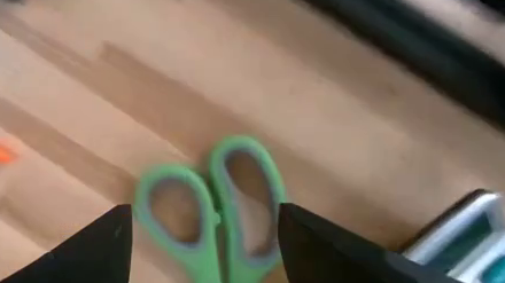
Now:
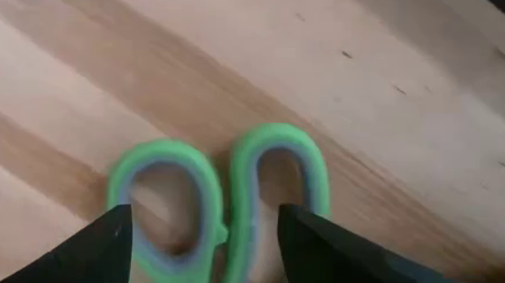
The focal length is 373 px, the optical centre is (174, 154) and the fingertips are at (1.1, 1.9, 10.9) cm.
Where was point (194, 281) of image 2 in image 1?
[207, 257]
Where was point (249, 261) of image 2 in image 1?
[241, 234]
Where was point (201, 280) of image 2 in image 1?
[211, 254]
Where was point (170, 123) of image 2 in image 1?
[175, 138]
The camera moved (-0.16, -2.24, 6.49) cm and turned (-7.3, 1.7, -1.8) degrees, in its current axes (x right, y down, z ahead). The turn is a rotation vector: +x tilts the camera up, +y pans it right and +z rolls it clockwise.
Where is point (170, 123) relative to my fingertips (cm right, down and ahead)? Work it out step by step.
Same point in image 1: (175, 138)
Lens distortion: small
Without the rotation = (175, 138) rotated by (7.3, -1.7, 1.8) degrees = (165, 90)
Disparity in y = 90 - 123 = -33 px
Pixels from centre = 90 - 154 = -64 px
Depth = (focal length × move down - pixels from centre × move ahead) / disparity = (373 × (-2.24) - (-64) × 6.49) / (-33) = (-835.52 - (-415.36)) / (-33) = -420.16 / (-33) = 12.7 cm
Right of the camera = (x - centre x) × depth / focal length = (170 - 174) × 12.7 / 373 = -0.1 cm
Down from the camera = (y - centre y) × depth / focal length = (123 - 154) × 12.7 / 373 = -1.1 cm
From the fingertips = (right, down, depth) - fingertips = (-0.1, -1.1, 12.7) - (1.1, 1.9, 10.9) = (-1.2, -3.0, 1.8) cm
Would closing now pinch that exact spot? no
